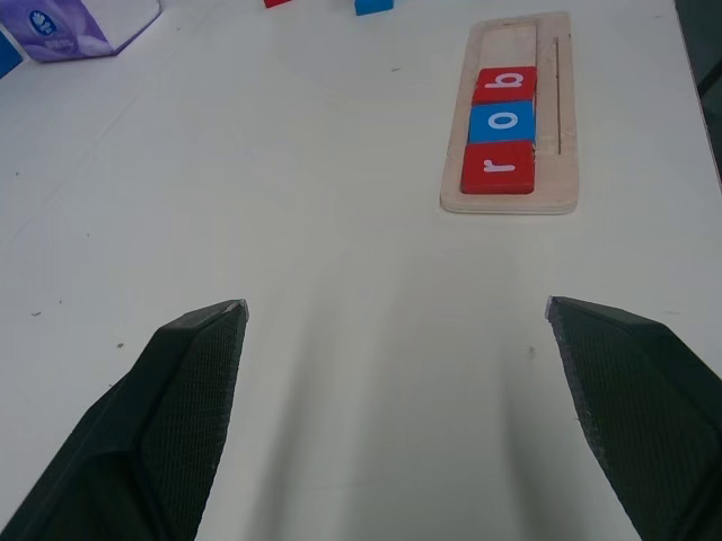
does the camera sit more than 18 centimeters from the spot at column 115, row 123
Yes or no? Yes
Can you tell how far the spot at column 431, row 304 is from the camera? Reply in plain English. The camera sees the spot at column 431, row 304 at a depth of 16.9 centimeters.
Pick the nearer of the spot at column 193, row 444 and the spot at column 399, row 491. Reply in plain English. Between the spot at column 193, row 444 and the spot at column 399, row 491, the lens is nearest to the spot at column 193, row 444.
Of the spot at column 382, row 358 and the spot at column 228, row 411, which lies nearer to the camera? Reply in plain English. Measured from the camera, the closer of the spot at column 382, row 358 and the spot at column 228, row 411 is the spot at column 228, row 411.
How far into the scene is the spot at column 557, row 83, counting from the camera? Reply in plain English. Judging by eye, the spot at column 557, row 83 is 22.7 centimeters from the camera.
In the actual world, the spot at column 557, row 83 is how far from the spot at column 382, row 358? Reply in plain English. distance from the spot at column 557, row 83 to the spot at column 382, row 358 is roughly 17.3 centimeters
